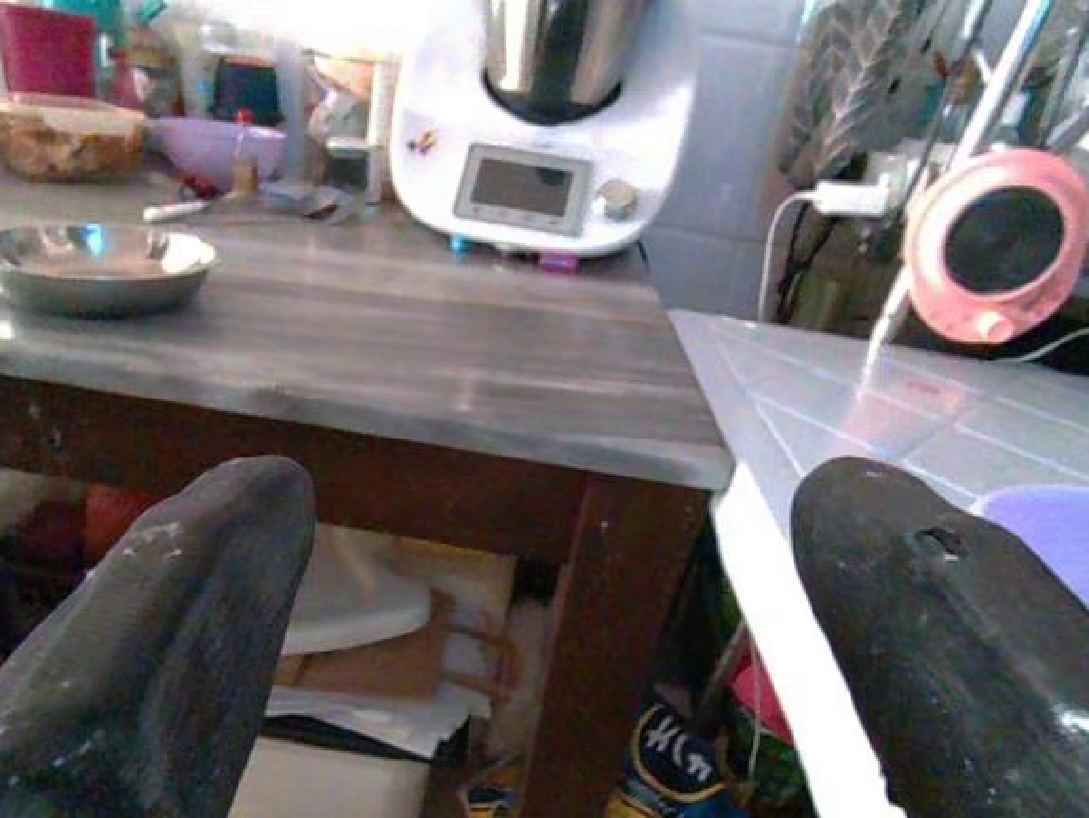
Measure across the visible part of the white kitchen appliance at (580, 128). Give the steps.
Physical size ≈ 29.0 cm
Edges: (392, 128), (685, 128)
Size in pixels = 685 − 392 = 293 px
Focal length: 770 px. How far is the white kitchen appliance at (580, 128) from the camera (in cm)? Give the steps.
Depth = focal length × physical size / size in pixels = 770 × 29.0 / 293 = 76.2 cm
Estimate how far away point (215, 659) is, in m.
0.07
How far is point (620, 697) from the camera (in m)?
0.48
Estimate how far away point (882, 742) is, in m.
0.08
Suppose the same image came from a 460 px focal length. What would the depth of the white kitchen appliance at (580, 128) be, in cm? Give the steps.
Depth = focal length × physical size / size in pixels = 460 × 29.0 / 293 = 45.5 cm
